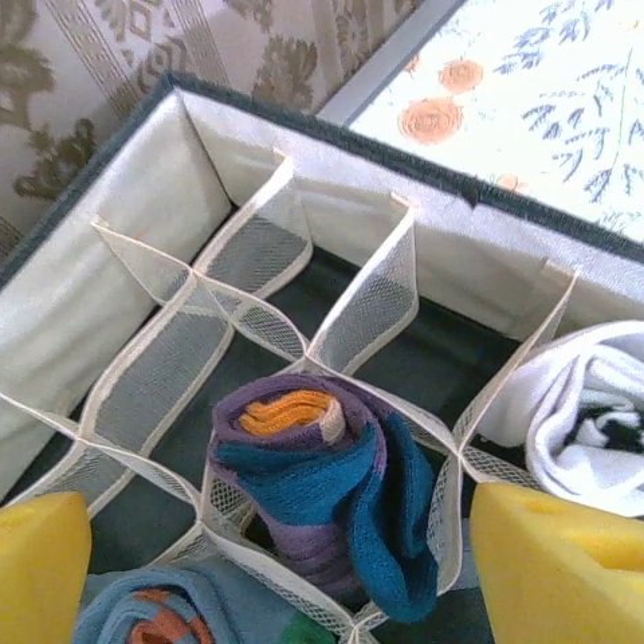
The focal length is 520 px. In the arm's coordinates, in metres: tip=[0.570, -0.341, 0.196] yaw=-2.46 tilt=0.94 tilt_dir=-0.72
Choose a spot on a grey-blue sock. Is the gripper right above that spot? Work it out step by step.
Grey-blue sock: pixel (167, 609)
Where the gripper would land: (338, 547)
Gap right in the picture ≈ -0.054 m
Gap up in the picture ≈ -0.018 m
Picture right, in the arm's axes = (cos(yaw), sin(yaw)) = (cos(-2.46), sin(-2.46)) = (-0.777, -0.630)
Picture up, in the arm's axes = (-sin(yaw), cos(yaw)) = (0.630, -0.777)
Move = gap right × picture right + gap up × picture up = -0.054 × (-0.777, -0.630) + (-0.018) × (0.630, -0.777) = (0.031, 0.048) m
Target = tip + move = (0.570, -0.341) + (0.031, 0.048) = (0.601, -0.293) m
Distance to move = √(0.031² + 0.048²) = 0.057 m
Lined up (within 0.02 m)? 0.057 ≥ 0.02, so no
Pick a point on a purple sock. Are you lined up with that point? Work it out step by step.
Purple sock: pixel (301, 471)
Where the gripper would land: (338, 547)
Gap right in the picture ≈ -0.005 m
Gap up in the picture ≈ 0.019 m
Picture right, in the arm's axes = (cos(yaw), sin(yaw)) = (cos(-2.46), sin(-2.46)) = (-0.777, -0.630)
Picture up, in the arm's axes = (-sin(yaw), cos(yaw)) = (0.630, -0.777)
Move = gap right × picture right + gap up × picture up = -0.005 × (-0.777, -0.630) + 0.019 × (0.630, -0.777) = (0.016, -0.012) m
Target = tip + move = (0.570, -0.341) + (0.016, -0.012) = (0.586, -0.353) m
Distance to move = √(0.016² + (-0.012)²) = 0.02000 m
Lined up (within 0.02 m)? 0.02000 ≥ 0.02, so no
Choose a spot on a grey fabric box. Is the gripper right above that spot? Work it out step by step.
Grey fabric box: pixel (31, 310)
Where the gripper would land: (338, 547)
Gap right in the picture ≈ -0.125 m
Gap up in the picture ≈ 0.098 m
Picture right, in the arm's axes = (cos(yaw), sin(yaw)) = (cos(-2.46), sin(-2.46)) = (-0.777, -0.630)
Picture up, in the arm's axes = (-sin(yaw), cos(yaw)) = (0.630, -0.777)
Move = gap right × picture right + gap up × picture up = -0.125 × (-0.777, -0.630) + 0.098 × (0.630, -0.777) = (0.159, 0.003) m
Target = tip + move = (0.570, -0.341) + (0.159, 0.003) = (0.729, -0.338) m
Distance to move = √(0.159² + 0.003²) = 0.159 m
Lined up (within 0.02 m)? 0.159 ≥ 0.02, so no
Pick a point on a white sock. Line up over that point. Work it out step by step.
White sock: pixel (603, 416)
Where the gripper would land: (338, 547)
Gap right in the picture ≈ 0.089 m
Gap up in the picture ≈ 0.036 m
Picture right, in the arm's axes = (cos(yaw), sin(yaw)) = (cos(-2.46), sin(-2.46)) = (-0.777, -0.630)
Picture up, in the arm's axes = (-sin(yaw), cos(yaw)) = (0.630, -0.777)
Move = gap right × picture right + gap up × picture up = 0.089 × (-0.777, -0.630) + 0.036 × (0.630, -0.777) = (-0.046, -0.084) m
Target = tip + move = (0.570, -0.341) + (-0.046, -0.084) = (0.524, -0.425) m
Distance to move = √((-0.046)² + (-0.084)²) = 0.096 m
Lined up already (within 0.02 m)? 0.096 ≥ 0.02, so no
